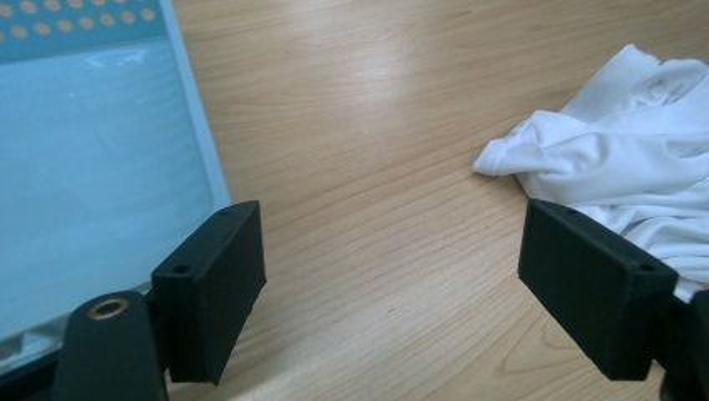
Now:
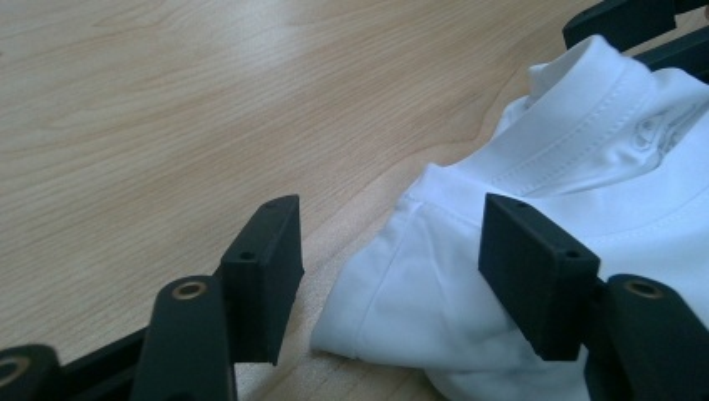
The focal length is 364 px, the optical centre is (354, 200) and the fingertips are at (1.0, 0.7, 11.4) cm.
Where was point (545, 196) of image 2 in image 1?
[596, 119]
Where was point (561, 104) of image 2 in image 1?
[604, 75]
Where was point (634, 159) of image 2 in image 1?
[645, 104]
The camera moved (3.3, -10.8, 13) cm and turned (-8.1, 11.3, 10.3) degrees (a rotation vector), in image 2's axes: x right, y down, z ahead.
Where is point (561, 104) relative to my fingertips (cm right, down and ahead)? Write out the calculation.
Same point in image 1: (604, 75)
Lens distortion: small
Without the rotation = (604, 75) rotated by (8.1, -11.3, -10.3) degrees = (494, -5)
Shift in y = -5 - 104 = -109 px
Pixels from centre = -5 - 200 = -205 px
Depth = (focal length * move down - pixels from centre * move ahead) / shift = (364 * (-10.8) - (-205) * 13) / (-109) = (-3931.2 - (-2665)) / (-109) = -1266.2 / (-109) = 11.6 cm
Right of the camera = (x - centre x) * depth / focal length = (561 - 354) * 11.6 / 364 = 6.6 cm
Down from the camera = (y - centre y) * depth / focal length = (104 - 200) * 11.6 / 364 = -3.1 cm
From the fingertips = (right, down, depth) - fingertips = (6.6, -3.1, 11.6) - (1.0, 0.7, 11.4) = (5.6, -3.8, 0.2) cm
Between the fingers? no
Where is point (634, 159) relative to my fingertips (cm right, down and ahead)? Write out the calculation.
Same point in image 1: (645, 104)
Lens distortion: small
Without the rotation = (645, 104) rotated by (8.1, -11.3, -10.3) degrees = (531, 20)
Shift in y = 20 - 159 = -139 px
Pixels from centre = 20 - 200 = -180 px
Depth = (focal length * move down - pixels from centre * move ahead) / shift = (364 * (-10.8) - (-180) * 13) / (-139) = (-3931.2 - (-2340)) / (-139) = -1591.2 / (-139) = 11.4 cm
Right of the camera = (x - centre x) * depth / focal length = (634 - 354) * 11.4 / 364 = 8.8 cm
Down from the camera = (y - centre y) * depth / focal length = (159 - 200) * 11.4 / 364 = -1.3 cm
From the fingertips = (right, down, depth) - fingertips = (8.8, -1.3, 11.4) - (1.0, 0.7, 11.4) = (7.8, -2.0, 0.0) cm
Between the fingers? no
